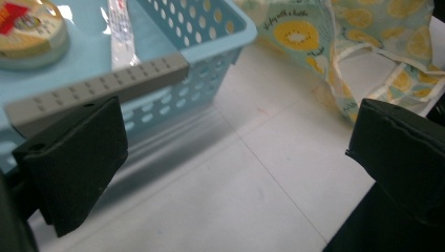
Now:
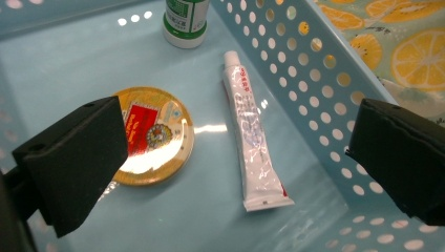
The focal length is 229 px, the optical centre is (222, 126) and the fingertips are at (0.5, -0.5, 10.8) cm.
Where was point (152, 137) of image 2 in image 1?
[20, 23]
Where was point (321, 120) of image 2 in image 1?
[177, 19]
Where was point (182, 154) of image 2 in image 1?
[48, 36]
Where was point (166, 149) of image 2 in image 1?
[33, 32]
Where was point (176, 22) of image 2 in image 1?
out of view
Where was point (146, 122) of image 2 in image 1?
[16, 13]
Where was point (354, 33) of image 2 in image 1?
out of view
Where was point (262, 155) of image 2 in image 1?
[128, 47]
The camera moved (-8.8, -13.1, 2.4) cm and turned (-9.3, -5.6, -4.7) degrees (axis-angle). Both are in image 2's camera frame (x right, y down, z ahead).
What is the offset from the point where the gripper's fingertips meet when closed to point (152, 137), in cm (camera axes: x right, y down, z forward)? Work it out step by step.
Match in image 1: (20, 23)
Lens distortion: small
Without the rotation = (20, 23) rotated by (9.3, 5.6, 4.7) degrees = (51, -31)
Disparity in y = -31 - 137 = -168 px
Pixels from centre = -31 - 126 = -157 px
Depth = (focal length * move down - pixels from centre * move ahead) / disparity = (229 * (-13.1) - (-157) * 2.4) / (-168) = (-2999.9 - (-376.8)) / (-168) = -2623.1 / (-168) = 15.6 cm
Right of the camera = (x - centre x) * depth / focal length = (152 - 222) * 15.6 / 229 = -4.8 cm
Down from the camera = (y - centre y) * depth / focal length = (137 - 126) * 15.6 / 229 = 0.7 cm
From the fingertips = (right, down, depth) - fingertips = (-4.8, 0.7, 15.6) - (0.5, -0.5, 10.8) = (-5.3, 1.2, 4.8) cm
If I closed now, would that point be between the fingertips? no
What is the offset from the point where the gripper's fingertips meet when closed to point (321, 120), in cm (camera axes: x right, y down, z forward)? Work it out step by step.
Match in image 1: (177, 19)
Lens distortion: small
Without the rotation = (177, 19) rotated by (9.3, 5.6, 4.7) degrees = (208, -31)
Disparity in y = -31 - 120 = -151 px
Pixels from centre = -31 - 126 = -157 px
Depth = (focal length * move down - pixels from centre * move ahead) / disparity = (229 * (-13.1) - (-157) * 2.4) / (-151) = (-2999.9 - (-376.8)) / (-151) = -2623.1 / (-151) = 17.4 cm
Right of the camera = (x - centre x) * depth / focal length = (321 - 222) * 17.4 / 229 = 7.5 cm
Down from the camera = (y - centre y) * depth / focal length = (120 - 126) * 17.4 / 229 = -0.5 cm
From the fingertips = (right, down, depth) - fingertips = (7.5, -0.5, 17.4) - (0.5, -0.5, 10.8) = (7.0, 0.0, 6.6) cm
If I closed now, would that point be between the fingertips? no
